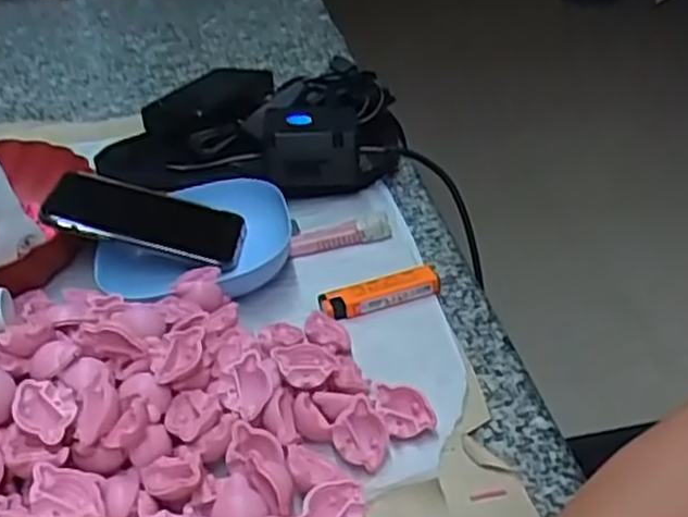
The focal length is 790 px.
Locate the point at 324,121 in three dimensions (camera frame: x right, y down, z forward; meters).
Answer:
(-0.016, -0.115, 0.668)

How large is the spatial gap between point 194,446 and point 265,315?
14.6 cm

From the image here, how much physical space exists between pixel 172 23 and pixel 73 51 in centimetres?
16.1

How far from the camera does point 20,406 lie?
387 millimetres

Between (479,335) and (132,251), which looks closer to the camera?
(479,335)

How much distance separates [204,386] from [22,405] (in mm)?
99

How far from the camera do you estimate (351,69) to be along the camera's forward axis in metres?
0.78

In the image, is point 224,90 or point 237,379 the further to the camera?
point 224,90

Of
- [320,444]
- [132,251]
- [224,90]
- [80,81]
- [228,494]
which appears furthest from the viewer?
[80,81]

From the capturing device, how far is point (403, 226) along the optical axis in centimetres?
60.6

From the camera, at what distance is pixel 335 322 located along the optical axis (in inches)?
19.89

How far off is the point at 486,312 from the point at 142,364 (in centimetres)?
22.2

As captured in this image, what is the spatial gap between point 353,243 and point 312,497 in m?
0.25

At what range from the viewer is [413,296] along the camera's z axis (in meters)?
0.53

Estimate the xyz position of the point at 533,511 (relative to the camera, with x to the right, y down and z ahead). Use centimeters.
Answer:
(9.2, 12.2, 38.4)

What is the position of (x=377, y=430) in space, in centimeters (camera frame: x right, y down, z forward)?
(1.8, 9.1, 42.1)

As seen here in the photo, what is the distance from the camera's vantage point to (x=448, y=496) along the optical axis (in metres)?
0.40

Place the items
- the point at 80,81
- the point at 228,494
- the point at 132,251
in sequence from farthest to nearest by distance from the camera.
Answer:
1. the point at 80,81
2. the point at 132,251
3. the point at 228,494

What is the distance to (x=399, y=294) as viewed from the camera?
0.53 metres

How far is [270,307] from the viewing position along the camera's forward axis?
1.775 ft

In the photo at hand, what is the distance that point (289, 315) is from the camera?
0.54 meters

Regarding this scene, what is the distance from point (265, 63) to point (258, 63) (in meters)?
0.01

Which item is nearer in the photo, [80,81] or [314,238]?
[314,238]
